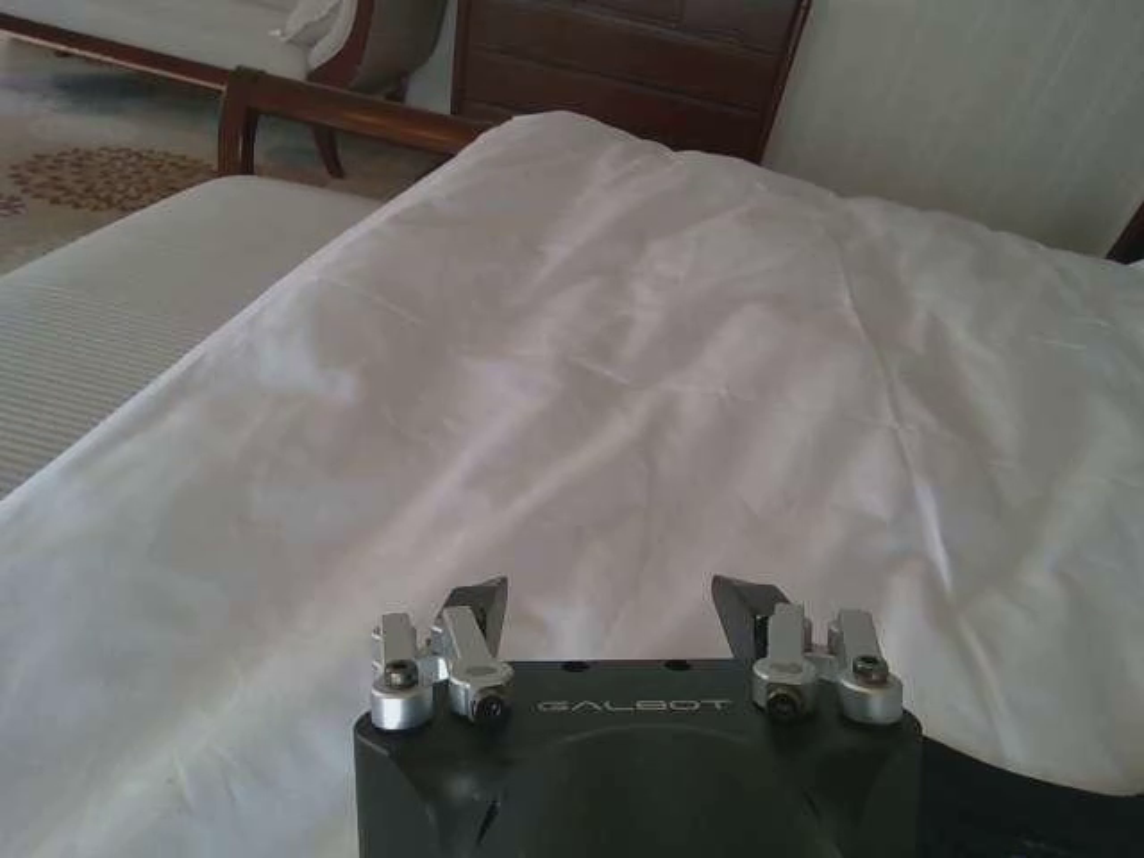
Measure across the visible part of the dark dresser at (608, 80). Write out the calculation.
True size ~ 114.5 cm
Edge pixels: (454, 80), (785, 80)
Size in pixels = 785 - 454 = 331 px
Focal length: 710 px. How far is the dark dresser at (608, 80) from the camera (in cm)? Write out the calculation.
Depth = focal length * true size / size in pixels = 710 * 114.5 / 331 = 245.6 cm
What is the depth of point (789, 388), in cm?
54.8
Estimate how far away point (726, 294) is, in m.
0.674
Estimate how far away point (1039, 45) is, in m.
2.578
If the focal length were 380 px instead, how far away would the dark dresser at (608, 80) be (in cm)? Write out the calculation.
Depth = focal length * true size / size in pixels = 380 * 114.5 / 331 = 131.5 cm
